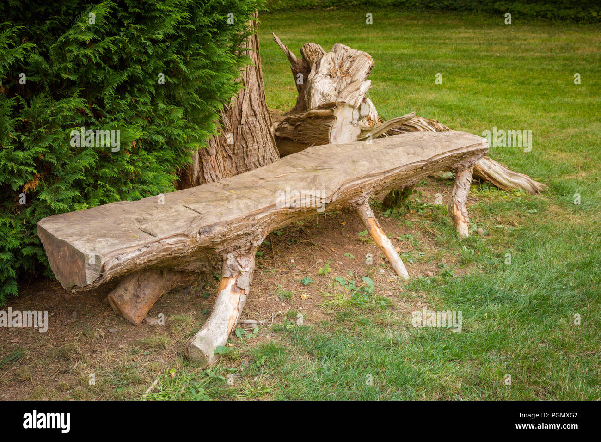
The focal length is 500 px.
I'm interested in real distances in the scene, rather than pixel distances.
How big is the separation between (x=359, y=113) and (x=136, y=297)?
11.5 ft

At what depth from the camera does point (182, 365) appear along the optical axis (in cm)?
313

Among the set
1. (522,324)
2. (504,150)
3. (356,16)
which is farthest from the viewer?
(356,16)

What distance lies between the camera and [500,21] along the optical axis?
19812 millimetres

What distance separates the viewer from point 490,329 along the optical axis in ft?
11.6

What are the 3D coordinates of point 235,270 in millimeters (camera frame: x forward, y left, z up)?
(3535, 466, -351)

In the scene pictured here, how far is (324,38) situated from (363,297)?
44.7 feet

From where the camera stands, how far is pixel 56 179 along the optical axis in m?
3.54

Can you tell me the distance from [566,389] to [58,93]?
3.84 meters

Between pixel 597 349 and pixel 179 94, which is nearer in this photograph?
pixel 597 349

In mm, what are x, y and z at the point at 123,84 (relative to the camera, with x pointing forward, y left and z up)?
(3787, 1350, 1043)

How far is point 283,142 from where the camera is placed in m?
6.18

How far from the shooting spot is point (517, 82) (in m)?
11.5

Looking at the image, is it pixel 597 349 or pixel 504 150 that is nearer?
pixel 597 349

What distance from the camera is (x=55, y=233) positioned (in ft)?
9.84

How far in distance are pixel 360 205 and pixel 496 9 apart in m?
20.3

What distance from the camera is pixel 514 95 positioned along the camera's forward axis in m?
10.5

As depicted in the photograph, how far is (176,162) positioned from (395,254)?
2.08 meters

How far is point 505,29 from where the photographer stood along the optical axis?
1808cm

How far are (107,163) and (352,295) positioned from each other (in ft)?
6.93

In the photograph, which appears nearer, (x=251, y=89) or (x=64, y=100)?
(x=64, y=100)

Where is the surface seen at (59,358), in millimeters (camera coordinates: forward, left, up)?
(3252, 1578, -899)

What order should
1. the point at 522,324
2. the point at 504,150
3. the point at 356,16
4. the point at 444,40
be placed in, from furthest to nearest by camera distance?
the point at 356,16 > the point at 444,40 > the point at 504,150 > the point at 522,324
